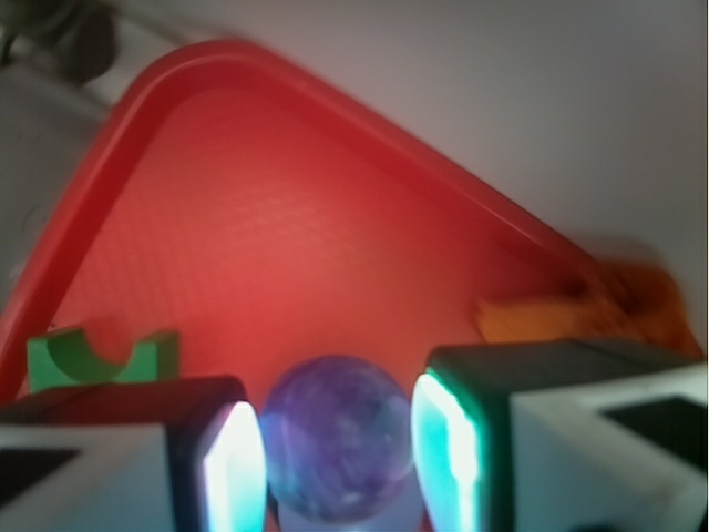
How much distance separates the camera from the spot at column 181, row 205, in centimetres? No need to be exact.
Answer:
Estimated at 17 centimetres.
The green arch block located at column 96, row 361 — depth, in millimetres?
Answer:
Roughly 172 millimetres.
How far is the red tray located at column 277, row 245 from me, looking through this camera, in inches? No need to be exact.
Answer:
7 inches.
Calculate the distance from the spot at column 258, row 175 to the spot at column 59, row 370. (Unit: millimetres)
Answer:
roughly 127 millimetres
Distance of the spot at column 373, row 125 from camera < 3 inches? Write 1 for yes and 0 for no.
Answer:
0
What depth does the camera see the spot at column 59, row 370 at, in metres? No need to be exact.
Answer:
The spot at column 59, row 370 sits about 0.15 metres away.
